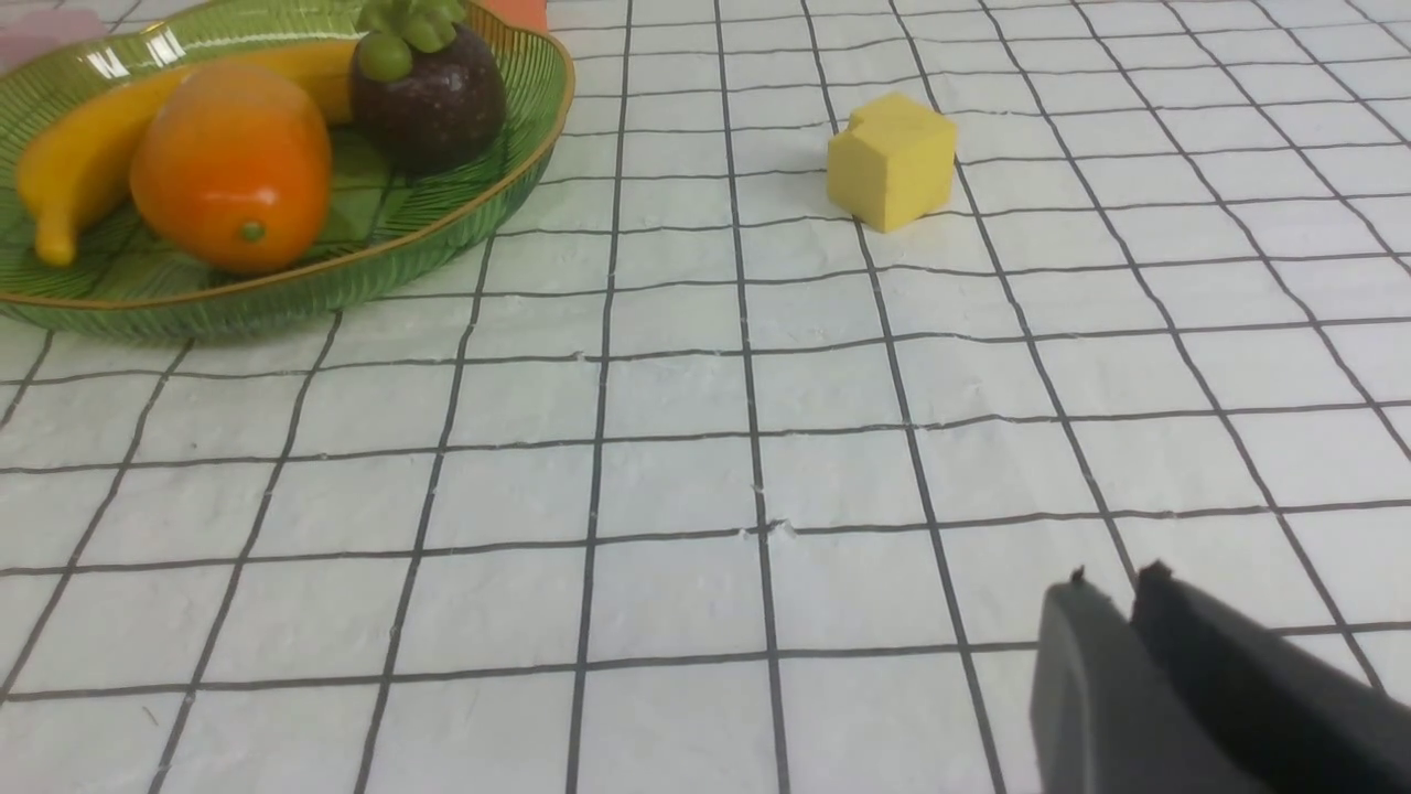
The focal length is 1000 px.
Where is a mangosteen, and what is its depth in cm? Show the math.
Location: (428, 84)
Endpoints: (351, 88), (504, 88)
Apparent size = 504 - 351 = 153 px
Real size ≈ 6.2 cm
Distance = focal length · real size / apparent size = 1000 · 6.2 / 153 = 40.5 cm
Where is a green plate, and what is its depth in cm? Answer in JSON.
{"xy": [375, 257], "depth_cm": 34.8}
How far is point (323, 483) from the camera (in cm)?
31.2
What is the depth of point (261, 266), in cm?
37.0
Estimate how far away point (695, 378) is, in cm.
34.5
